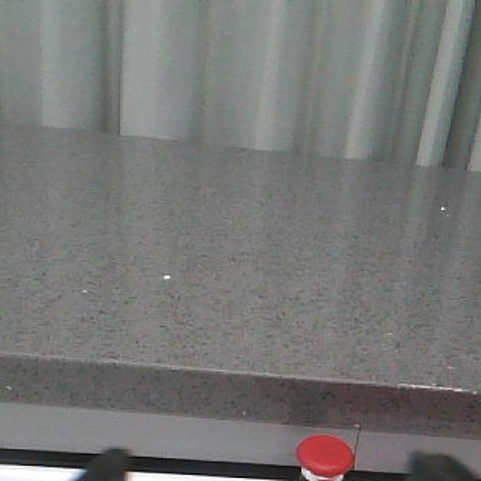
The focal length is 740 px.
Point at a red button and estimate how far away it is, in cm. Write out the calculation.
Position in the image: (323, 455)
Opposite edges: (297, 456), (353, 456)
Size in pixels = 353 - 297 = 56 px
Real size ≈ 3.7 cm
Depth = focal length · real size / size in pixels = 740 · 3.7 / 56 = 48.9 cm
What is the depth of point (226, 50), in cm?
108.8
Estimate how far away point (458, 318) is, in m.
0.66
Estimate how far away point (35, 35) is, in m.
1.06
